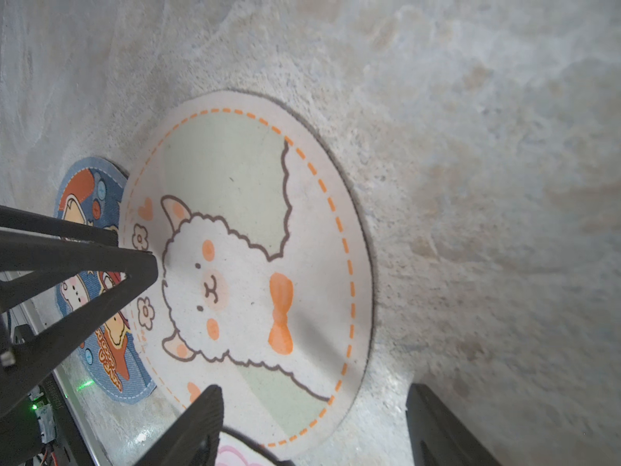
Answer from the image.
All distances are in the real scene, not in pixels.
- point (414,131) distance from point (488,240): 1.6 inches
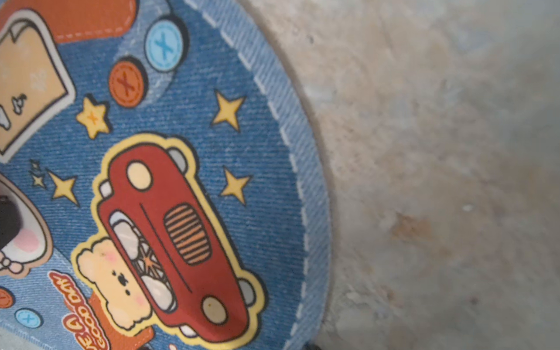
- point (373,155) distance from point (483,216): 1.1 inches
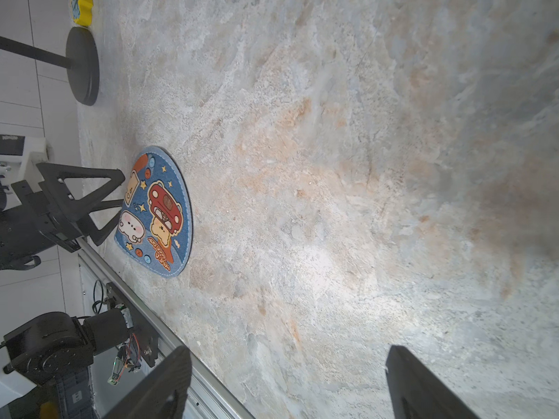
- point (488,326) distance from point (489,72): 5.2 inches
